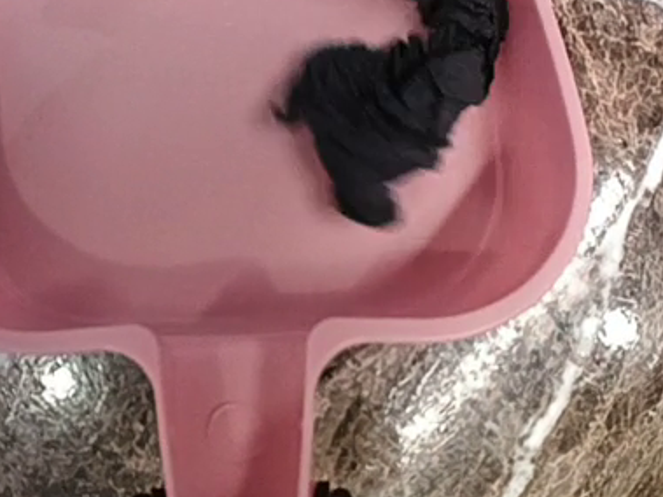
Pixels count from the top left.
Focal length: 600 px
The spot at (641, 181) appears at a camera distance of 144mm.
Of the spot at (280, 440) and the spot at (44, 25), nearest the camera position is the spot at (280, 440).
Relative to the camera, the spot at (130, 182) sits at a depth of 128mm.
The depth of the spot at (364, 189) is 128mm.
